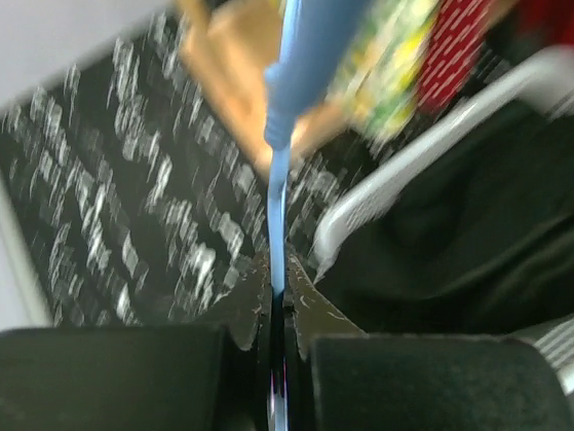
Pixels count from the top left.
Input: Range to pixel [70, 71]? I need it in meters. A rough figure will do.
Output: 0.67 meters.
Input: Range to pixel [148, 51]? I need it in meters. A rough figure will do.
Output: 0.66 meters.
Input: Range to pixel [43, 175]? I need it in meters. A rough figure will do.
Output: 0.63 meters.
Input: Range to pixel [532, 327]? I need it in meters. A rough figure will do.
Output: 0.40 meters.
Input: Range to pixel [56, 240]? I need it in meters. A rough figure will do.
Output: 0.60 meters.
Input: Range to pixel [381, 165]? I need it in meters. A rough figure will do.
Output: 0.55 meters.
